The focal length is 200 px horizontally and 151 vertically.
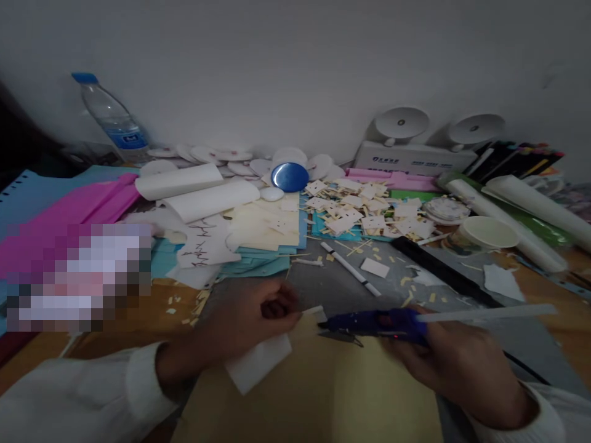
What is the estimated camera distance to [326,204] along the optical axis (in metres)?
0.386

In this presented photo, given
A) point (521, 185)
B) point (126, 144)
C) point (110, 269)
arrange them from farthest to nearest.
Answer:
point (126, 144), point (521, 185), point (110, 269)

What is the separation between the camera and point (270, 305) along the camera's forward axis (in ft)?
0.829

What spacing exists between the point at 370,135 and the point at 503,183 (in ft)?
0.854

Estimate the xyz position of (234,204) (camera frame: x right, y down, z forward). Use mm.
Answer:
(-118, -43, 380)

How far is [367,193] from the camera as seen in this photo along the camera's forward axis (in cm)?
37.1

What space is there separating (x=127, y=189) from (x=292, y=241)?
357 millimetres

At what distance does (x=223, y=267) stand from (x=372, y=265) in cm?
22.9

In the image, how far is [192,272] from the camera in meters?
0.290

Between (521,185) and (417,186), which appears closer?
(521,185)

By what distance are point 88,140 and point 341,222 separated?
672mm

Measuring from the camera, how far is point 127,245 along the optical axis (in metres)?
0.281

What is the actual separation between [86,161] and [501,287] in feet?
3.000

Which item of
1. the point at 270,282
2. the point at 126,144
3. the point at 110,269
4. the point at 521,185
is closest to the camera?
the point at 270,282

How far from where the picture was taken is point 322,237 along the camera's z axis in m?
0.350

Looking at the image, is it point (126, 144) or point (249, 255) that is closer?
point (249, 255)

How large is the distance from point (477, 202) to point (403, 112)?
0.862 ft

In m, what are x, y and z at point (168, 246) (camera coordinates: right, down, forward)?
(-0.209, 0.055, 0.324)

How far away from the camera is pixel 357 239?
34.8 centimetres

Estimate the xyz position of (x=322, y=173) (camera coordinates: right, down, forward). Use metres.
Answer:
(0.059, -0.139, 0.426)

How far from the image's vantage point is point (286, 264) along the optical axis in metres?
0.302

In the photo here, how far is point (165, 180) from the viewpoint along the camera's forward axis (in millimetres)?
374
